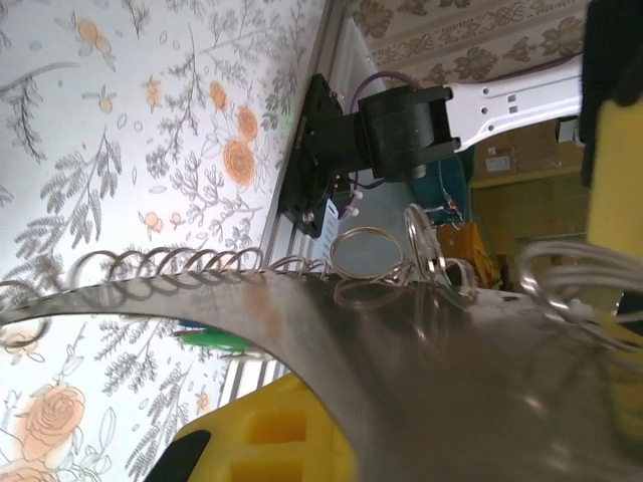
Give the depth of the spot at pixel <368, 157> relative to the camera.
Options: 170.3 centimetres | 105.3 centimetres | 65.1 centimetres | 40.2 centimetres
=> 40.2 centimetres
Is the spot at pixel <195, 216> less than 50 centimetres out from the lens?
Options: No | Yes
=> Yes
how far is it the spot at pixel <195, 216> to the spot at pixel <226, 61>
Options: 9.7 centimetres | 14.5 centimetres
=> 14.5 centimetres
